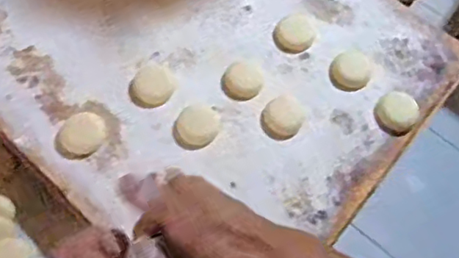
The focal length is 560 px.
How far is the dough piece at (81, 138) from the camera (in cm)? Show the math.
Edges: (55, 135), (107, 135)
Physical size ≈ 5.0 cm
Size in the image = 107 − 55 = 52 px
Distance from the camera = focal length × physical size / size in the image = 560 × 5.0 / 52 = 53.8 cm
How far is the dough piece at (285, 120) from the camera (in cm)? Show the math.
Edges: (260, 117), (305, 117)
Physical size ≈ 4.6 cm
Size in the image = 305 − 260 = 45 px
Distance from the camera = focal length × physical size / size in the image = 560 × 4.6 / 45 = 57.2 cm
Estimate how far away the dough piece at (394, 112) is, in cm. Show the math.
Edges: (373, 112), (420, 112)
Physical size ≈ 4.8 cm
Size in the image = 420 − 373 = 47 px
Distance from the camera = focal length × physical size / size in the image = 560 × 4.8 / 47 = 57.2 cm
